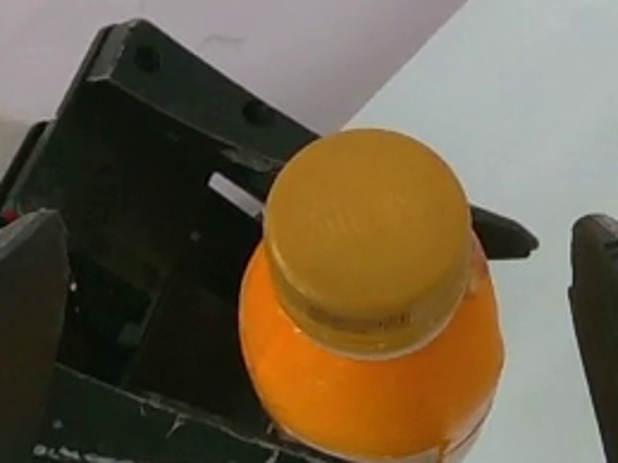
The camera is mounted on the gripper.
- Give me the width of the squat orange bottle, please. Use centimetres.
- 5.8 cm wide.
- Width of the cap please. Use centimetres.
- 3.8 cm or so.
- Tell me the distance from the viewpoint to the cap. Use centimetres.
- That's 17.4 cm.
- How far is the cap at pixel (368,218) located from the squat orange bottle at pixel (368,306), in centimetres?
- Roughly 1.7 cm in a straight line.
